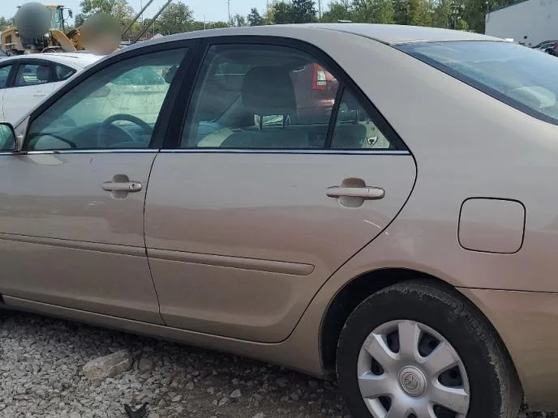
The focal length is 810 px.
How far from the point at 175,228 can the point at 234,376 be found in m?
0.92

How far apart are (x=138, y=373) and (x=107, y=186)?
98 cm

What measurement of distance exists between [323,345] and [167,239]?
854mm

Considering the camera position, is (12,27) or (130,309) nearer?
(130,309)

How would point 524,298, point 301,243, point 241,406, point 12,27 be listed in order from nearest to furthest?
point 524,298
point 301,243
point 241,406
point 12,27

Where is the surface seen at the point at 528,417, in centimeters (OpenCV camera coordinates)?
(109, 91, 343)

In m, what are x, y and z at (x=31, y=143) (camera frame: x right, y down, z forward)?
(-1.27, -0.33, 4.40)

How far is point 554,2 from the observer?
234ft

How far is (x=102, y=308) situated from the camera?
4.07 metres

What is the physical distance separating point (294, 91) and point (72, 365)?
196 cm

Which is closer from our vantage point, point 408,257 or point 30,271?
point 408,257

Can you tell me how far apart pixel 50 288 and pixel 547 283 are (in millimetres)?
2691

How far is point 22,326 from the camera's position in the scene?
5.00 metres

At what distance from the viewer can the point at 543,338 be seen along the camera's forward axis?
103 inches

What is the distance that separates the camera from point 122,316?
158 inches

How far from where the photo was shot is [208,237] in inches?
136

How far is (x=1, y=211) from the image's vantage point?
4426 millimetres

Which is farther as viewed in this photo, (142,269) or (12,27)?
(12,27)

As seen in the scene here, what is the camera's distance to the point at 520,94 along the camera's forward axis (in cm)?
301

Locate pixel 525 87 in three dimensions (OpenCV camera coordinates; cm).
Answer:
(96, -48, 311)

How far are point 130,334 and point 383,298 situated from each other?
2143 mm

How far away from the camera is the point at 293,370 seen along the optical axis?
405 centimetres

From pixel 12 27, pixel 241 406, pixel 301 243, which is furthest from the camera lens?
pixel 12 27
